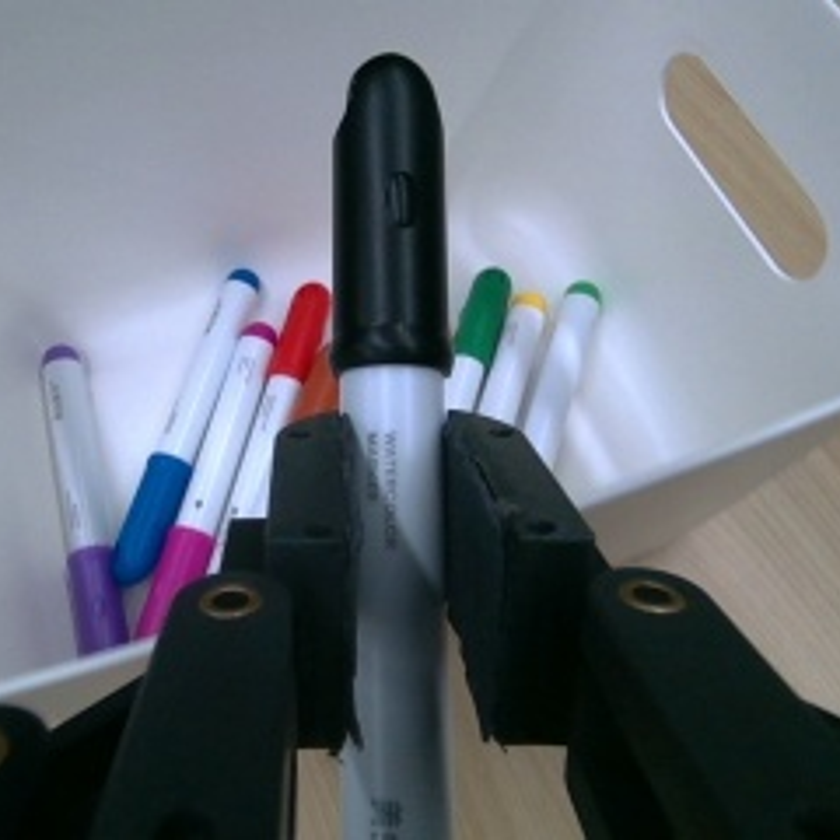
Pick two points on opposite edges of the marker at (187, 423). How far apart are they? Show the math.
Physical size ≈ 13.0 cm
Endpoints: (123, 585), (247, 273)
Apparent size = √((247 − 123)² + (585 − 273)²) = 336 px
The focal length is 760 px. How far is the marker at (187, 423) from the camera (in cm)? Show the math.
Distance from the camera = focal length × physical size ÷ apparent size = 760 × 13.0 ÷ 336 = 29.4 cm
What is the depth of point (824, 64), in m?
0.189
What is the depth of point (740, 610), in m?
0.266
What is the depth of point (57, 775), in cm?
6.2
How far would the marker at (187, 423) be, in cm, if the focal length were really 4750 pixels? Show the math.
Distance from the camera = focal length × physical size ÷ apparent size = 4750 × 13.0 ÷ 336 = 183.8 cm
